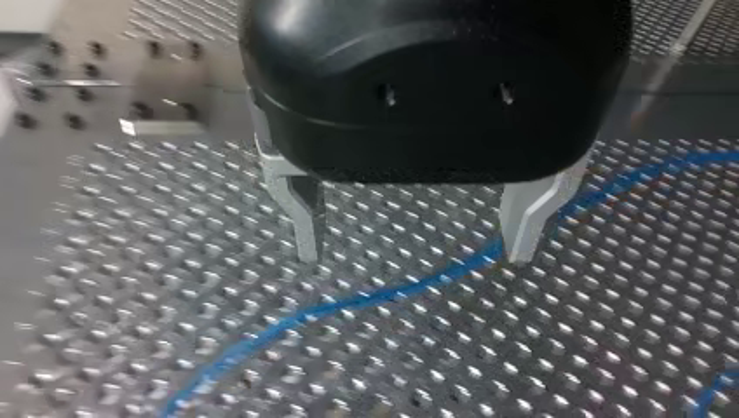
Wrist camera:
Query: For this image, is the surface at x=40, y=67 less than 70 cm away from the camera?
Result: Yes.
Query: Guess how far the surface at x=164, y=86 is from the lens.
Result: That's 0.383 m.
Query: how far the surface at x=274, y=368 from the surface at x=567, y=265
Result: Somewhere around 0.187 m.
